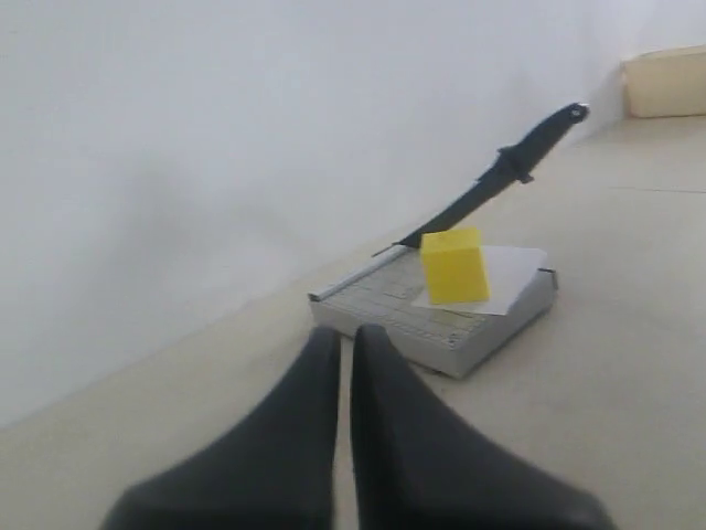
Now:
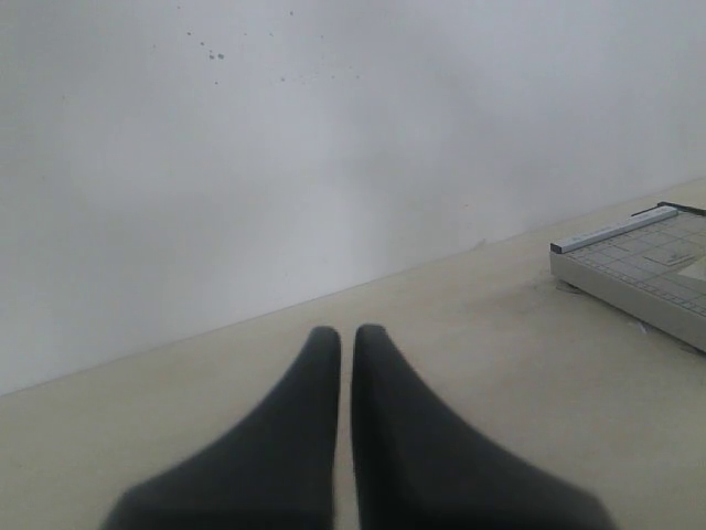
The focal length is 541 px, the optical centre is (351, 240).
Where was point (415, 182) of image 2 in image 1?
[169, 252]
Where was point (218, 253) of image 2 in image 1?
out of view
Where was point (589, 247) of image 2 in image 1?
[341, 292]
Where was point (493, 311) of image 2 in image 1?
[263, 371]
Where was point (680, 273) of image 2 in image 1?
[412, 304]
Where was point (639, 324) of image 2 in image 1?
hidden
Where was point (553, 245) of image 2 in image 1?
[310, 295]
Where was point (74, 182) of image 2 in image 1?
out of view
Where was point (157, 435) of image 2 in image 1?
out of view
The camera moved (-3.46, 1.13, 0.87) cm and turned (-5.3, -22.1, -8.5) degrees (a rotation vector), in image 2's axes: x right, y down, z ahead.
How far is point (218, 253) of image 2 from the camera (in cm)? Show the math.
Match in image 1: out of view, so can't triangulate
Depth ≈ 66.6 cm
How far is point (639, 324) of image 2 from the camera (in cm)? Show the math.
Match in image 1: hidden, so can't triangulate
Depth ≈ 51.4 cm
